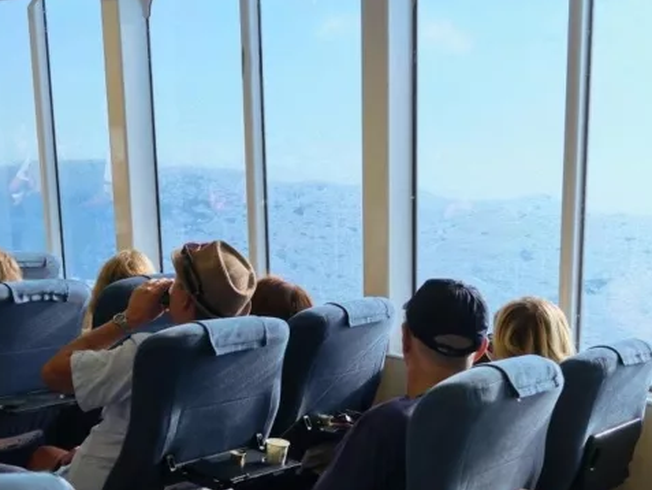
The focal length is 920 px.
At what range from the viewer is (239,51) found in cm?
455

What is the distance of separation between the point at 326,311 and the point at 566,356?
0.69 metres

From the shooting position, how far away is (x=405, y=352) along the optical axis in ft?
7.22

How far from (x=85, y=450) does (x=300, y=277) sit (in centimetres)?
207

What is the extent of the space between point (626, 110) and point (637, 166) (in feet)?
0.66

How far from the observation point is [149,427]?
211cm

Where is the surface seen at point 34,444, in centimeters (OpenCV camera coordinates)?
(-94, 65, 295)

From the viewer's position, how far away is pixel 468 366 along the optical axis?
7.06 ft

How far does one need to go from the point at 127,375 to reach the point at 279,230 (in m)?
2.18

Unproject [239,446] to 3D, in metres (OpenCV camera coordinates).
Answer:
(-0.22, 0.53, 2.37)

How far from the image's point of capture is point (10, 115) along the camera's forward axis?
5955 millimetres

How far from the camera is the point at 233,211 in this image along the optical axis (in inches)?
186

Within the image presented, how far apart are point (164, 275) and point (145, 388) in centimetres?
123

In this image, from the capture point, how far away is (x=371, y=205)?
3.88 m

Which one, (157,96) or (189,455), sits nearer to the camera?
(189,455)

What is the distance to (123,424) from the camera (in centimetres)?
244

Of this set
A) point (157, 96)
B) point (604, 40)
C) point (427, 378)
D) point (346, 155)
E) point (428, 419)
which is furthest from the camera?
point (157, 96)

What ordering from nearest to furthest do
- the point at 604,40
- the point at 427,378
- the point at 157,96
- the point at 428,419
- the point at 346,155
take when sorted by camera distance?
the point at 428,419
the point at 427,378
the point at 604,40
the point at 346,155
the point at 157,96

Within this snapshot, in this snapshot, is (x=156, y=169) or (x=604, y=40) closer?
(x=604, y=40)

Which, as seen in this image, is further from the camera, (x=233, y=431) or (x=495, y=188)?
(x=495, y=188)

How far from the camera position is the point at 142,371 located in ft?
6.80

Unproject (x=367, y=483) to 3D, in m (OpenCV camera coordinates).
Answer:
(0.08, 0.49, 1.88)

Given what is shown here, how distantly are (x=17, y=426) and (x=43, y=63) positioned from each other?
10.7 feet
